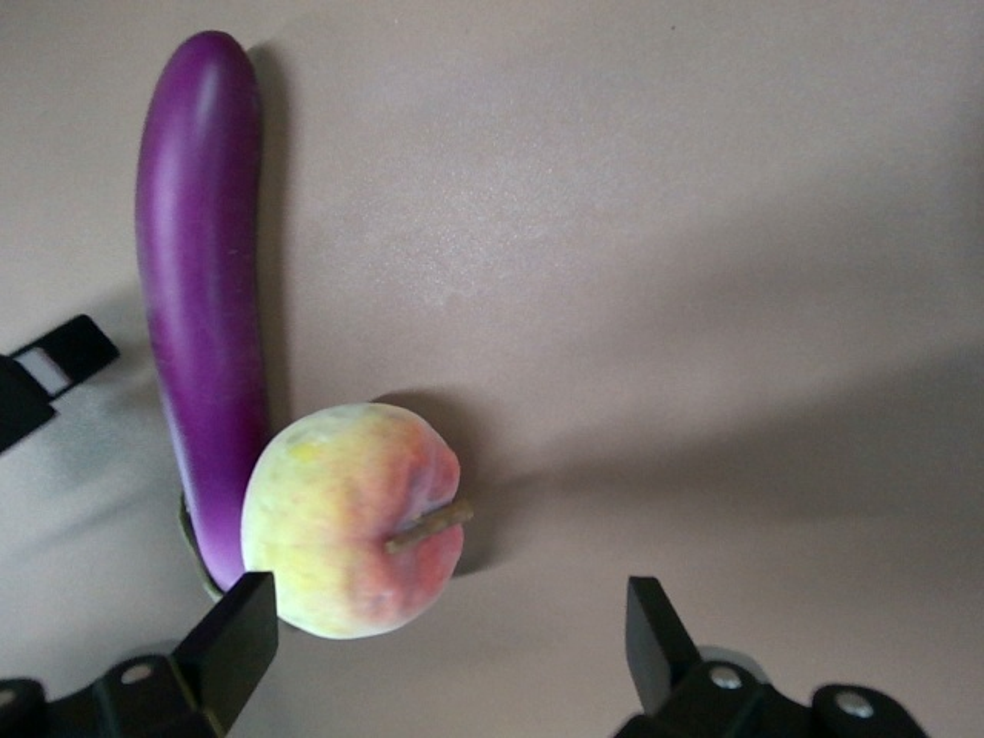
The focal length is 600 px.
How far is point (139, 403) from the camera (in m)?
0.28
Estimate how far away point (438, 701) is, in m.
0.26
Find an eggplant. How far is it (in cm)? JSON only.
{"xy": [200, 145], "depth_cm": 20.3}
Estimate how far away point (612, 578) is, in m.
0.23
